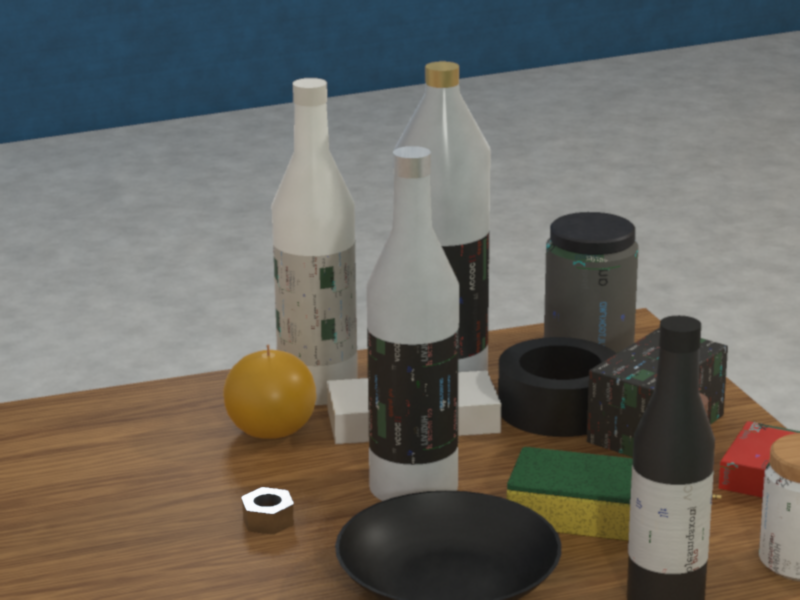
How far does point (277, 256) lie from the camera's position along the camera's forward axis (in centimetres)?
173.6

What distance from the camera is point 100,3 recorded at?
462.3 centimetres

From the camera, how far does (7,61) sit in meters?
4.575

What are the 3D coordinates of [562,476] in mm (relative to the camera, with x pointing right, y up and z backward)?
(133, -145, -1556)

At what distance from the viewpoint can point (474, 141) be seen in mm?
1706

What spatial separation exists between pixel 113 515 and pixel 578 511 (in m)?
0.387

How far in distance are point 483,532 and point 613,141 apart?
125.16 inches

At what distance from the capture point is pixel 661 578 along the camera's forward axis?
1.419 m

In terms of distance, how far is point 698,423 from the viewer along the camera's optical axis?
1.381 meters

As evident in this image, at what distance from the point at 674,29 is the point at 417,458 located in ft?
13.030

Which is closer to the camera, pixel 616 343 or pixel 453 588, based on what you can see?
pixel 453 588

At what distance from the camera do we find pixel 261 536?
5.087 feet

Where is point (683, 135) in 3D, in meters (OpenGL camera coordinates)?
(0.697, 0.405, -4.661)

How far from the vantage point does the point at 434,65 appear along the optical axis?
67.10 inches

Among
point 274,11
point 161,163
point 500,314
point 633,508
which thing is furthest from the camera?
point 274,11

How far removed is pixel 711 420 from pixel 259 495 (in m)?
0.432

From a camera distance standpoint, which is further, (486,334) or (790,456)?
(486,334)

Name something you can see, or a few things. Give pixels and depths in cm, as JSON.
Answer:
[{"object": "jar", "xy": [591, 279], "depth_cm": 180.9}, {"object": "nut", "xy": [268, 511], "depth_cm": 154.7}]
